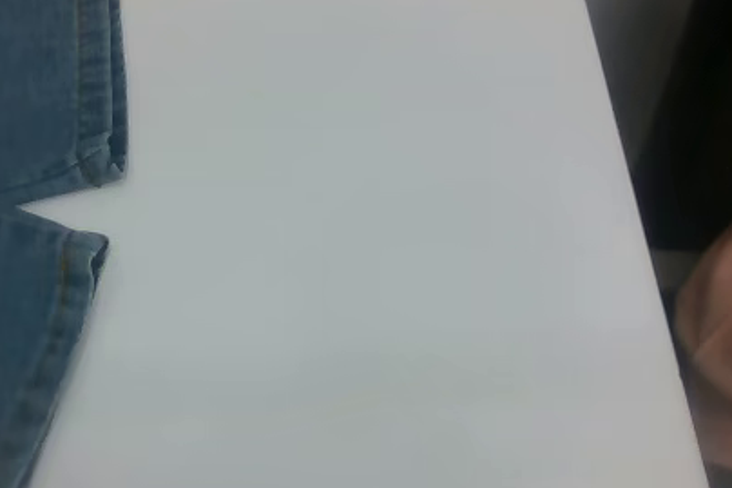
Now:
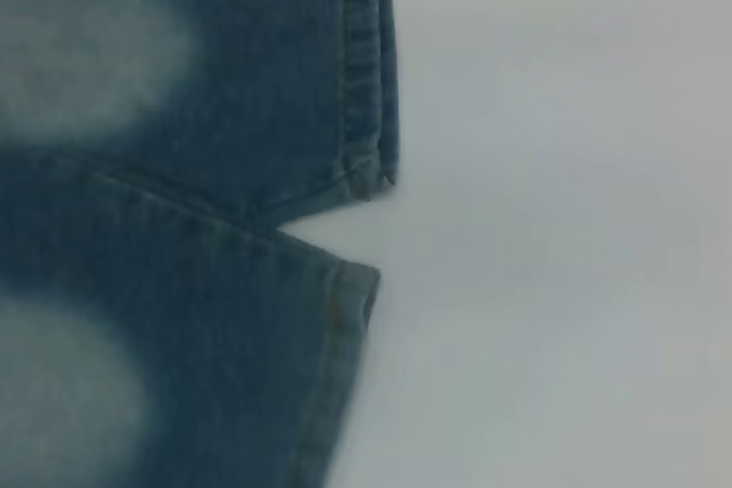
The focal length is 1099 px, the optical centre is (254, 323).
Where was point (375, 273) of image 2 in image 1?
[104, 238]
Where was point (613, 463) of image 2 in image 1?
[318, 381]
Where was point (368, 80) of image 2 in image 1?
[100, 94]
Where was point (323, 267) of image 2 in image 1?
[55, 233]
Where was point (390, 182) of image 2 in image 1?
[120, 169]
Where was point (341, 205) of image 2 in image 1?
[74, 189]
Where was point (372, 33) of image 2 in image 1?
[104, 60]
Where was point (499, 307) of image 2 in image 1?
[216, 264]
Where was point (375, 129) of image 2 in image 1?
[106, 130]
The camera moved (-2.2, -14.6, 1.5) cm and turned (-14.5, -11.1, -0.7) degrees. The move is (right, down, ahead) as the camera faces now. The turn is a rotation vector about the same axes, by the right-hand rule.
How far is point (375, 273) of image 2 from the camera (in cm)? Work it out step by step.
In image 1: (104, 238)
Lens distortion: small
Corrected for the turn = (104, 238) rotated by (14.5, 11.1, 0.7) degrees = (320, -53)
Shift in y = -53 - 273 = -326 px
Pixels from centre = -53 - 323 = -376 px
Depth = (focal length * move down - pixels from centre * move ahead) / shift = (1099 * (-14.6) - (-376) * 1.5) / (-326) = (-16045.4 - (-564)) / (-326) = -15481.4 / (-326) = 47.5 cm
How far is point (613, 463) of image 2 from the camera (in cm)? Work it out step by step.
In image 1: (318, 381)
Lens distortion: small
Corrected for the turn = (318, 381) rotated by (14.5, 11.1, 0.7) degrees = (542, 99)
Shift in y = 99 - 463 = -364 px
Pixels from centre = 99 - 323 = -224 px
Depth = (focal length * move down - pixels from centre * move ahead) / shift = (1099 * (-14.6) - (-224) * 1.5) / (-364) = (-16045.4 - (-336)) / (-364) = -15709.4 / (-364) = 43.2 cm
